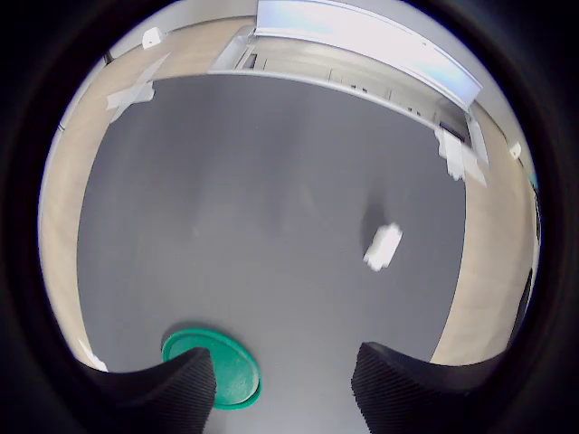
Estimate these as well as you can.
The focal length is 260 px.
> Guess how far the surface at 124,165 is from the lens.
approx. 0.173 meters
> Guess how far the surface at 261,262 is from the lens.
approx. 0.172 meters
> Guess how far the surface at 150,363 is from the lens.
approx. 0.152 meters
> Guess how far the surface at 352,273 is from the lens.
approx. 0.175 meters
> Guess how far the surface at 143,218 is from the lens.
approx. 0.169 meters
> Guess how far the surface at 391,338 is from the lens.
approx. 0.170 meters
